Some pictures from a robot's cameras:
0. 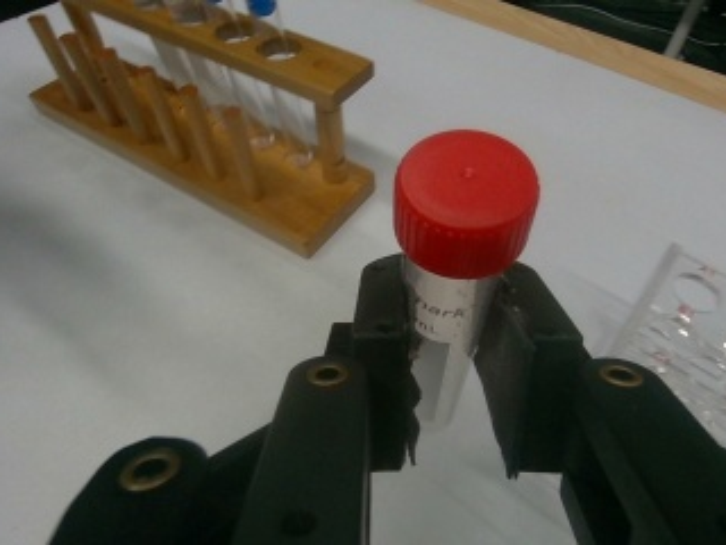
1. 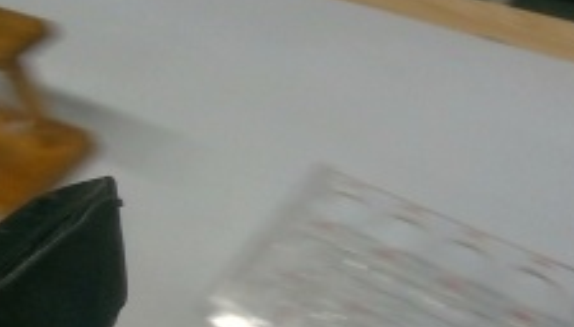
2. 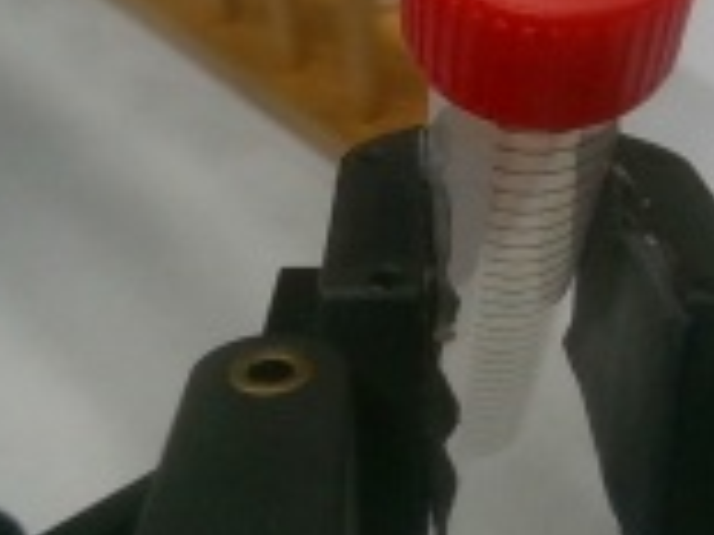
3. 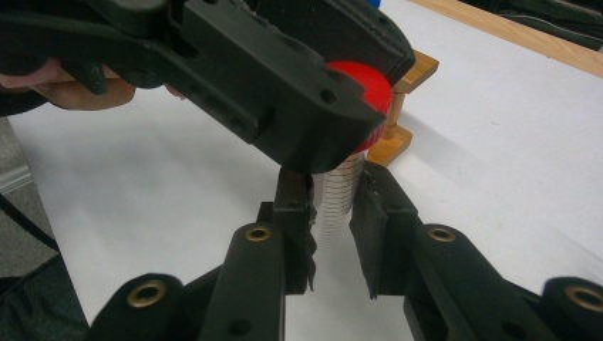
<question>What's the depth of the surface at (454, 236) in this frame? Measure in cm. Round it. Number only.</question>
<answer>7</answer>
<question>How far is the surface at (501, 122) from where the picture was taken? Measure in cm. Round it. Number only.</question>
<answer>29</answer>
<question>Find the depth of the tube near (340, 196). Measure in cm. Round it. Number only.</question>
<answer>9</answer>
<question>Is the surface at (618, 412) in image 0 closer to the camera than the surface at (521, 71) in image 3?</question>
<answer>Yes.</answer>
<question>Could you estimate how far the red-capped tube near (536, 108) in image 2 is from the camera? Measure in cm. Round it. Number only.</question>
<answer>6</answer>
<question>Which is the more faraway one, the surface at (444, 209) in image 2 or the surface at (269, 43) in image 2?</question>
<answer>surface at (269, 43) in image 2</answer>
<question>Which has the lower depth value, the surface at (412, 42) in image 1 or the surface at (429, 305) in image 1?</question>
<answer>surface at (429, 305) in image 1</answer>
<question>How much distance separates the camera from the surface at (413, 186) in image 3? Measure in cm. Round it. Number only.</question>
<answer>25</answer>
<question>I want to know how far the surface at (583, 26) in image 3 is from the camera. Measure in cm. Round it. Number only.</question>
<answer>151</answer>
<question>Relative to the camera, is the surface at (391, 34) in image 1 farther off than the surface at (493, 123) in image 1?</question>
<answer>Yes.</answer>
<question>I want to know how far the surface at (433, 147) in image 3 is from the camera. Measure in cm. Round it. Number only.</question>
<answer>27</answer>
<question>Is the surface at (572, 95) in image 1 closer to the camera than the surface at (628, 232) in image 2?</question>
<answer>No.</answer>
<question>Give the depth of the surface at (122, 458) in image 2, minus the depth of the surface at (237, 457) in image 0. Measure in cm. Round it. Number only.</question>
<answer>17</answer>
